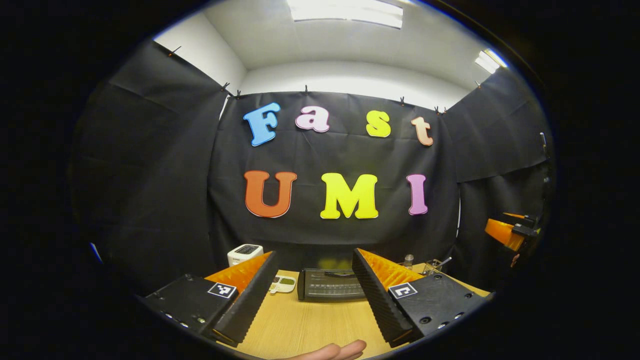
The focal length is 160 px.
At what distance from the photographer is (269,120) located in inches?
36.77

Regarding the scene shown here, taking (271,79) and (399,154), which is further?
(271,79)

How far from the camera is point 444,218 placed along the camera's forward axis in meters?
0.845

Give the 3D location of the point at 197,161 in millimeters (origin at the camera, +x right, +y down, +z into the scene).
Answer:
(-668, -138, 693)

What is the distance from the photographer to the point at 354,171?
911 mm

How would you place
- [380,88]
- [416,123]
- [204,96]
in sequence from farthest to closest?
1. [380,88]
2. [416,123]
3. [204,96]

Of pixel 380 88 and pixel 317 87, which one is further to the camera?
pixel 380 88

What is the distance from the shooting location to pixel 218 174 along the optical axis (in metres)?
0.792

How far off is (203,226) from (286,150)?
0.707 m

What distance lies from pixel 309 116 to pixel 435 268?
1.228 meters

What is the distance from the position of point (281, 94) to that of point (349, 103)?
505 millimetres

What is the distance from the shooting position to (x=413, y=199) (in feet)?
2.825

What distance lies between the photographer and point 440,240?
820 mm

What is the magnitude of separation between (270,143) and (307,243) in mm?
694

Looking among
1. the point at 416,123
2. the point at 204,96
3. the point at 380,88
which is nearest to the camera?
the point at 204,96

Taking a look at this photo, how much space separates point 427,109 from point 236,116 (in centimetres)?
148.5

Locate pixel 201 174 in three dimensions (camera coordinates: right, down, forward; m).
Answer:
(-0.652, -0.057, 0.715)

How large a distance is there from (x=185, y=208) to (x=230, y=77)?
5.687ft

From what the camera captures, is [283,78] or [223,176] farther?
[283,78]

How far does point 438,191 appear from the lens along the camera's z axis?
0.881 metres

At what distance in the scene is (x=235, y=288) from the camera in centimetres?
6.4

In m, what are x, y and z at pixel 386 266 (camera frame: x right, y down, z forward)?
(0.053, 0.074, 0.101)

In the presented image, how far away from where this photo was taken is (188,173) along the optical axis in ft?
2.082
